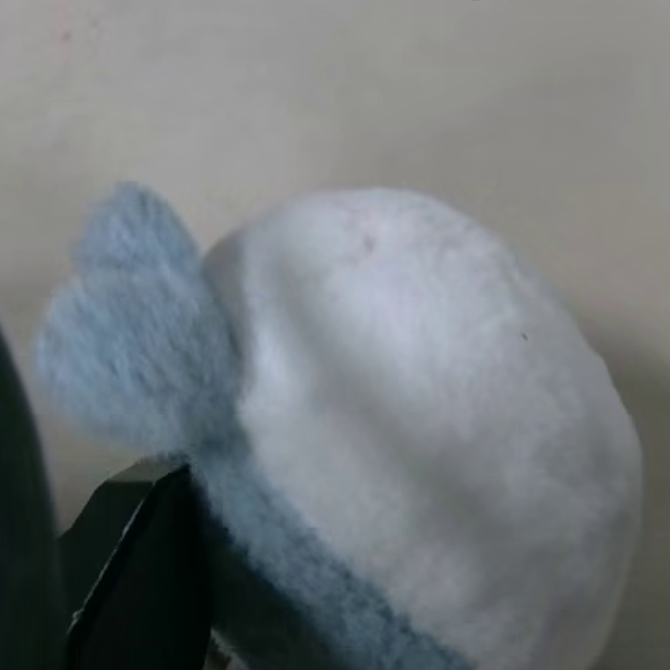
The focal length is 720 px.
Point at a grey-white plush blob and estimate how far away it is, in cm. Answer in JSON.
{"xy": [402, 459], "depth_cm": 7.4}
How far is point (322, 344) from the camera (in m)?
0.078
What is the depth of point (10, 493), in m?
0.060
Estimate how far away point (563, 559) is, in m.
0.083
